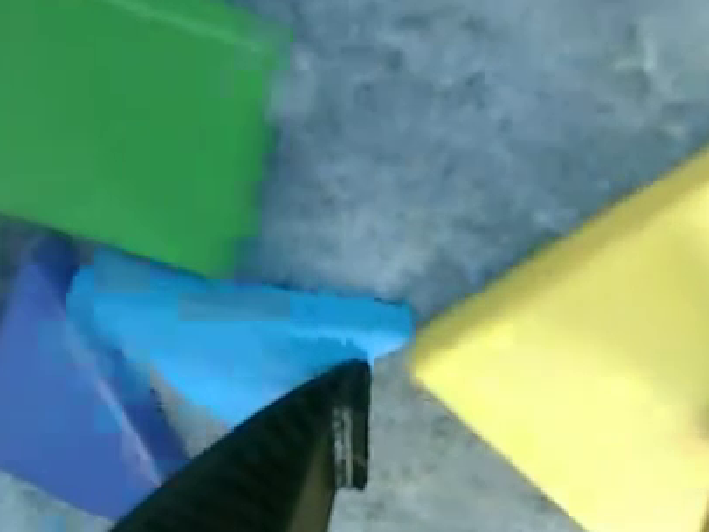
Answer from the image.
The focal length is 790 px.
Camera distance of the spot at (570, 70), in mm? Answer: around 96 mm
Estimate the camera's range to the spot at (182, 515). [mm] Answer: around 92 mm
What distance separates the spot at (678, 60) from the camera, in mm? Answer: around 93 mm
